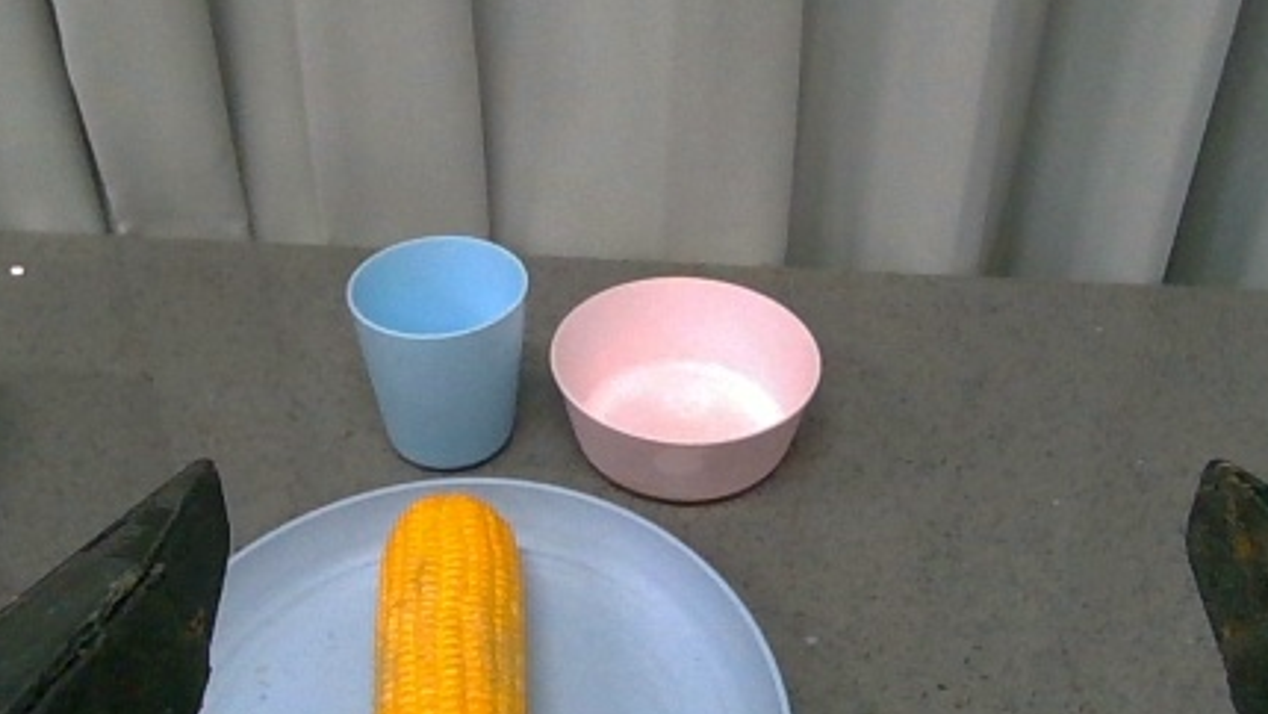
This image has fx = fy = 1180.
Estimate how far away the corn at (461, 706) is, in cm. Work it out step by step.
Actual size ~ 4.7 cm
Opposite edges: (375, 706), (523, 706)
Size in the image = 523 - 375 = 148 px
Distance from the camera = focal length * actual size / size in the image = 1180 * 4.7 / 148 = 37.5 cm
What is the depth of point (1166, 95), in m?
0.609
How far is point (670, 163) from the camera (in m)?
0.644
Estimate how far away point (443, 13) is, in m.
0.605
